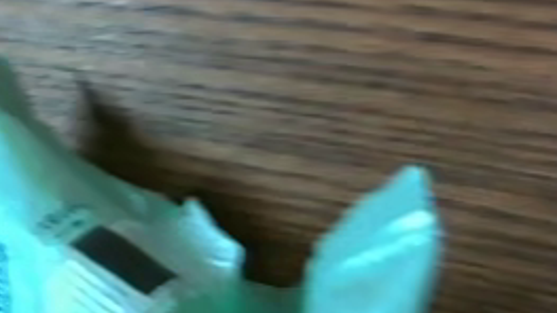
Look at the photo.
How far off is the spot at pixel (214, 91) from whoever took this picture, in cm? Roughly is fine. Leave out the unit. 10
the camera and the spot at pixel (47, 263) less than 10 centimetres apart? Yes.
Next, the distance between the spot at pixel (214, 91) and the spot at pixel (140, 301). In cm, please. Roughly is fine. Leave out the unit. 4
